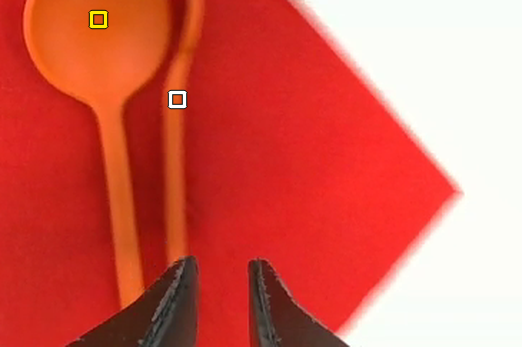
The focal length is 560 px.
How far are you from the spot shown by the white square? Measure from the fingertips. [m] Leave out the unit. 0.064
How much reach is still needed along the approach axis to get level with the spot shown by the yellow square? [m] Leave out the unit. 0.061
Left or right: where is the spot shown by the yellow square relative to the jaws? left
